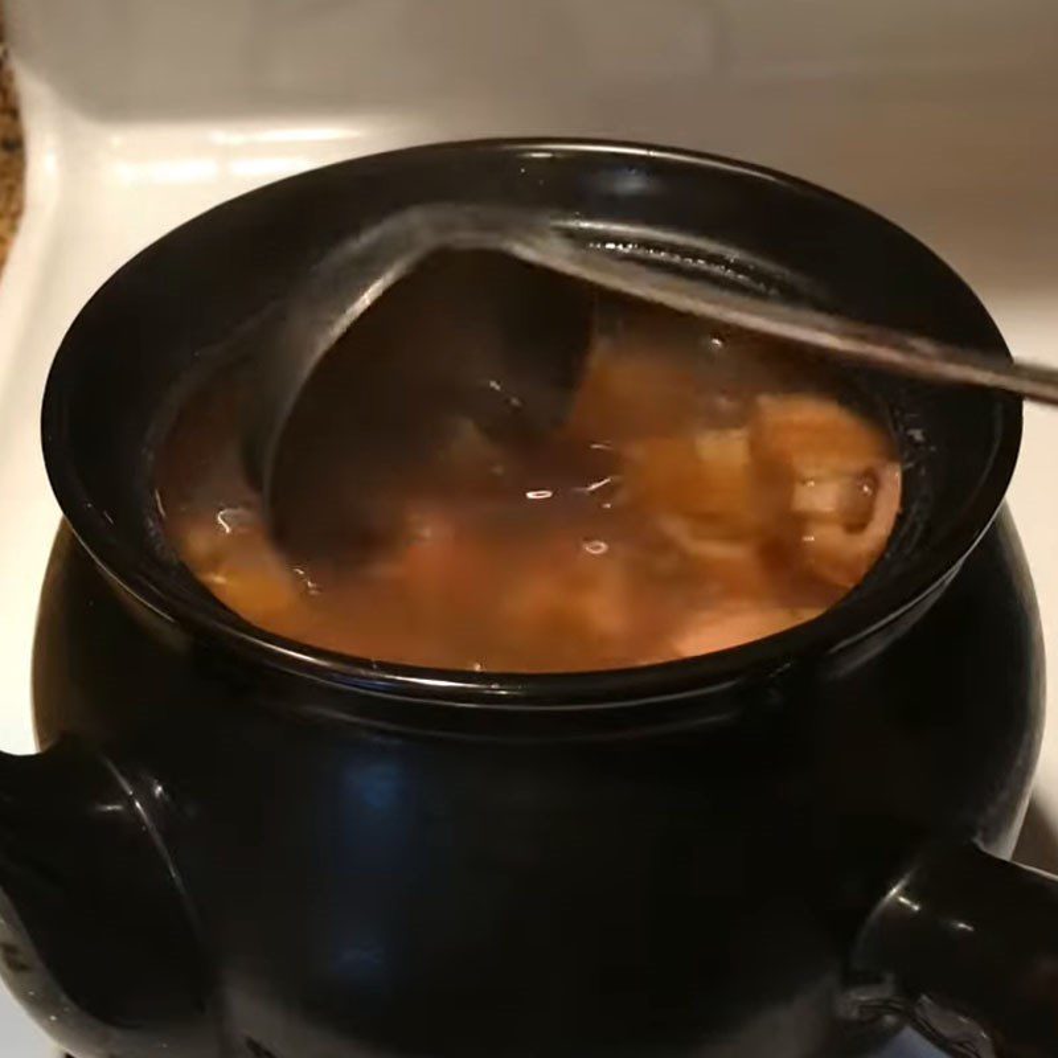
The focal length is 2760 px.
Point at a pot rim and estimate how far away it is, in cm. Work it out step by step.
Pixel: (545, 687)
Edge pixels: (102, 561), (981, 534)
Span in pixels = √((981 − 102)² + (561 − 534)²) = 879 px
Physical span ≈ 16.8 cm
Depth = focal length × physical span ÷ span in pixels = 2760 × 16.8 ÷ 879 = 52.8 cm
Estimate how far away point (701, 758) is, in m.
0.528
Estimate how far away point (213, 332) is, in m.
0.637
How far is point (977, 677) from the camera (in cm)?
56.9
